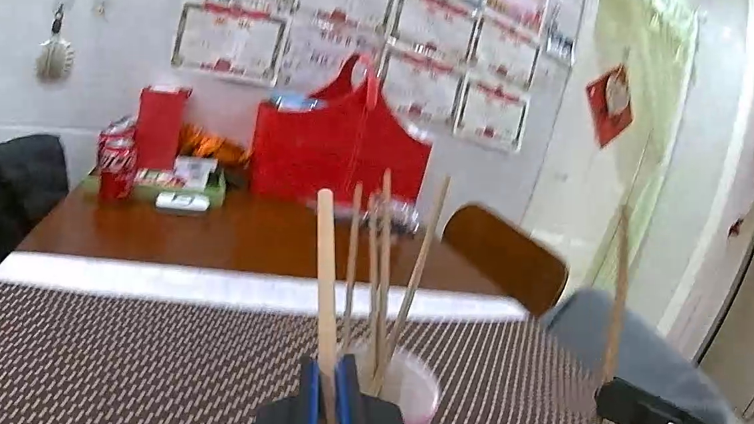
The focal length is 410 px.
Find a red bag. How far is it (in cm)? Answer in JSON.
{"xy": [333, 147], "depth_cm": 87.6}
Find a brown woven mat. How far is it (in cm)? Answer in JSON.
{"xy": [87, 387], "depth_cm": 30.3}
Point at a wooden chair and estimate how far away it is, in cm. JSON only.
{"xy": [506, 254], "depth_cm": 95.0}
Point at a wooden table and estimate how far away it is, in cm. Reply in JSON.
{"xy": [220, 234], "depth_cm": 66.7}
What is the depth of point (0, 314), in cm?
32.9
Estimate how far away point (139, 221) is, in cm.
63.4
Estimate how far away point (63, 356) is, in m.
0.32
